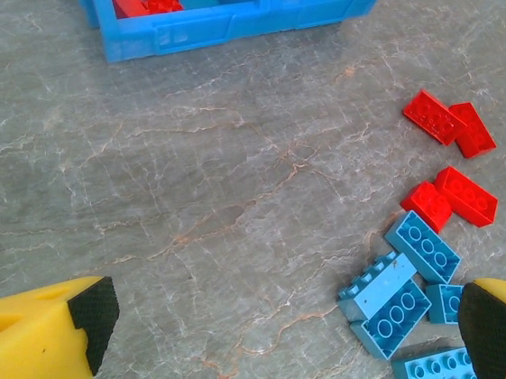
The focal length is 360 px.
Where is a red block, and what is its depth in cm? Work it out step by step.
Position in the image: (470, 200)
Edge pixels: (436, 177), (495, 218)
Apparent span = sqrt((495 - 436)^2 + (218 - 177)^2) = 72 px
Actual span: about 7.0 cm
Depth = focal length * actual span / apparent span = 360 * 7.0 / 72 = 35.0 cm
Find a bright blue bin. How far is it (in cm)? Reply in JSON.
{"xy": [243, 9], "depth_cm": 32.6}
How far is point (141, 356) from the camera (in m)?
0.236
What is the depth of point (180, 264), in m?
0.269
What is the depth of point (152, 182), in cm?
28.9
